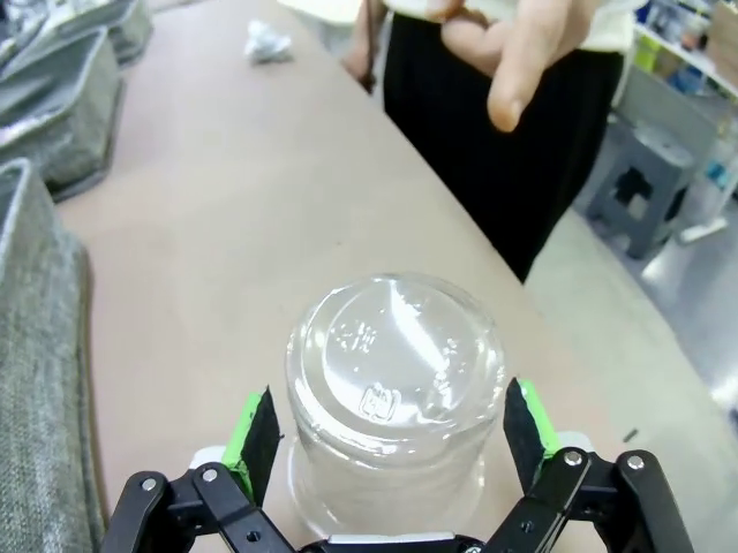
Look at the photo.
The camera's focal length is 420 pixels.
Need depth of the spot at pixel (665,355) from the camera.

Close to 50.9 inches.

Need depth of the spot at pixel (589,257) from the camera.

Close to 63.2 inches.

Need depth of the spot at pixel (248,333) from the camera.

Close to 9.1 inches.

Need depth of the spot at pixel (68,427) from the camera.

Close to 6.5 inches.

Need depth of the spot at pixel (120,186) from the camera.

Close to 12.8 inches.

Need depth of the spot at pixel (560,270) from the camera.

Close to 61.4 inches.

